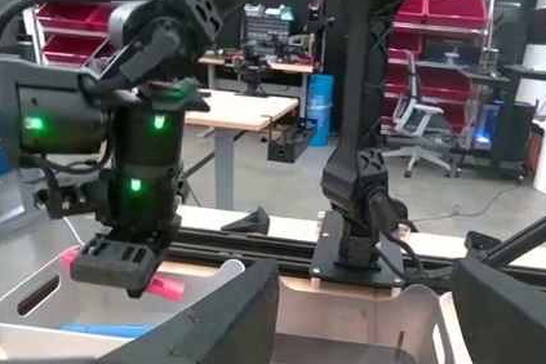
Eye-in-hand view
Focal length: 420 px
Query: The pink marker at [163, 287] closer than 200mm to the fingertips? Yes or no?
Result: No
